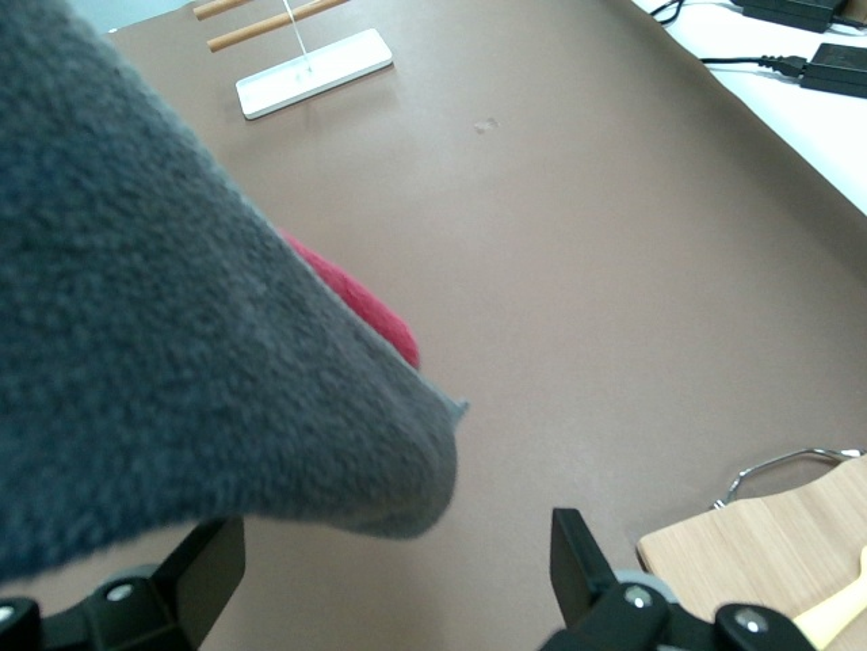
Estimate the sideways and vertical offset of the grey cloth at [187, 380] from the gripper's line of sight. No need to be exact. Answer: Slide 1 inch to the left and 2 inches up.
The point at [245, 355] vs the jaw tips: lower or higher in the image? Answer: In the image, the point at [245, 355] appears higher than the jaw tips.
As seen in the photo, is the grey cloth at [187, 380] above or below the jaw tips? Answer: The grey cloth at [187, 380] appears above the jaw tips in the photo.
